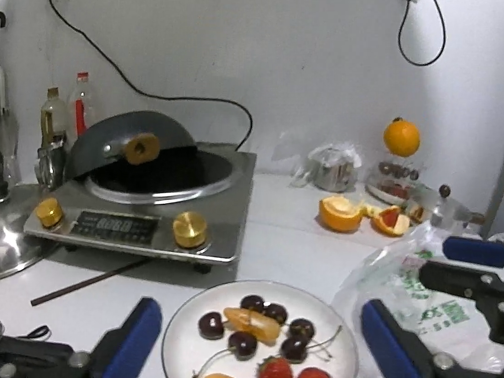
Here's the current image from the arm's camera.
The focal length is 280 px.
Judging by the image, how wide do you think the orange wedge at <338, 214> is (cm)?
Answer: ~8.0 cm
